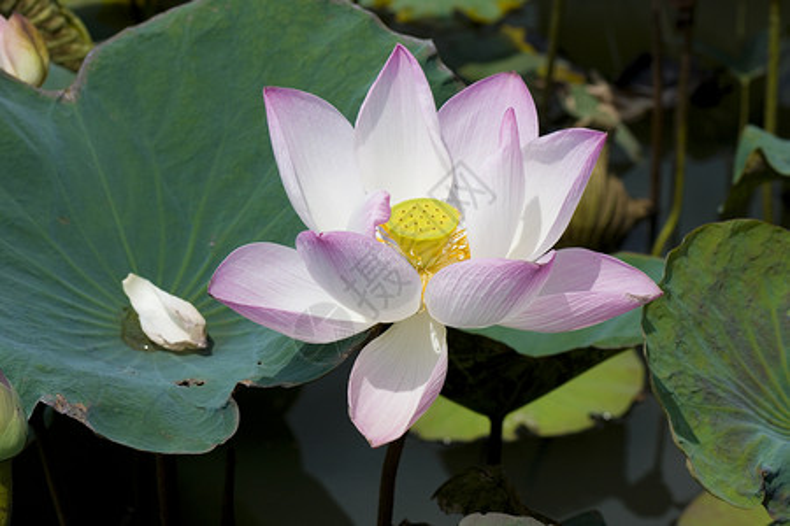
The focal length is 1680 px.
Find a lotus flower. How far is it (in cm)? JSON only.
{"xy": [423, 232], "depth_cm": 71.8}
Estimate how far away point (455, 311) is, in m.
0.690
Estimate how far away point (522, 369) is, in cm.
86.7
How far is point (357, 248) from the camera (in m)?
0.669
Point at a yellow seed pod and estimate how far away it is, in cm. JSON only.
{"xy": [422, 228], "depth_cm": 71.9}
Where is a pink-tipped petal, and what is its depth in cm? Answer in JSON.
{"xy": [281, 295], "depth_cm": 71.2}
